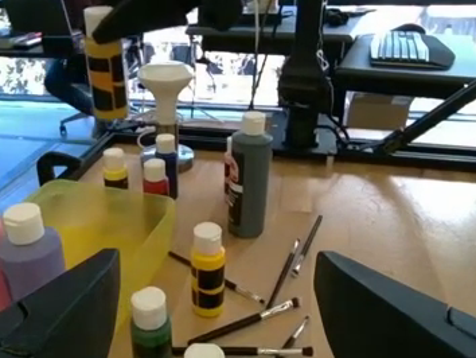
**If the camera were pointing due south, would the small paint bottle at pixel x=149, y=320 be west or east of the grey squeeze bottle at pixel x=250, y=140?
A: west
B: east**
B: east

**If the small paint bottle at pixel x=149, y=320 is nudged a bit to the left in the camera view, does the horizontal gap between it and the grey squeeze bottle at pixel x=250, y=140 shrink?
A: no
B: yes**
A: no

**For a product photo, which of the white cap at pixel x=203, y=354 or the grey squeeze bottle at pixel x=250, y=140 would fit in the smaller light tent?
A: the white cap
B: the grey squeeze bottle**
A: the white cap

